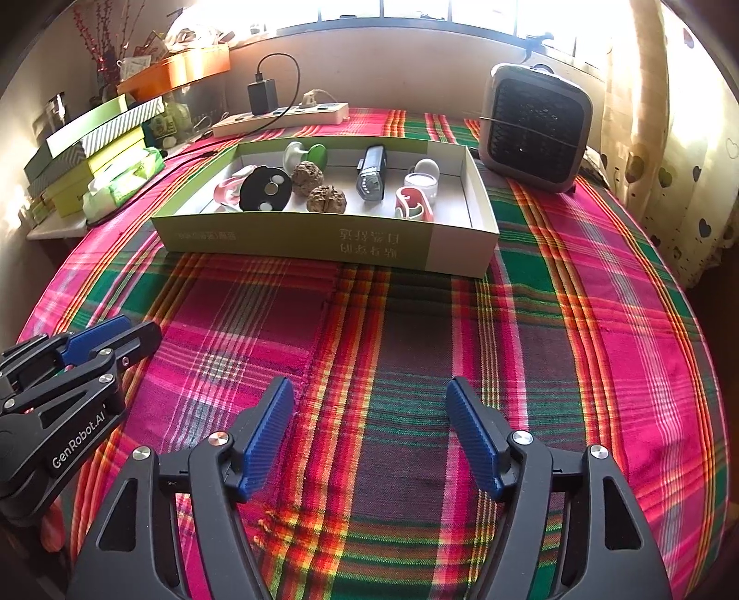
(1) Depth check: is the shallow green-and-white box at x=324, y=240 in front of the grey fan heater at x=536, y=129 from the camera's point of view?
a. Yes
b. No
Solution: a
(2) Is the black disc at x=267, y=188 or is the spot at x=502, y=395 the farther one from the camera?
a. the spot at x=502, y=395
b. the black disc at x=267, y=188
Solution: b
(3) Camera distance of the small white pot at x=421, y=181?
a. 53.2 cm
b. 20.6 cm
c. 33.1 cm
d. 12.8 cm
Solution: b
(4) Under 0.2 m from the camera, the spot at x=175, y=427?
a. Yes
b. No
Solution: a
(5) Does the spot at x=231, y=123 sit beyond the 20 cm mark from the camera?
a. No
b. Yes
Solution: b
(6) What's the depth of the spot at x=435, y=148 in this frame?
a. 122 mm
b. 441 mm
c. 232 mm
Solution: c
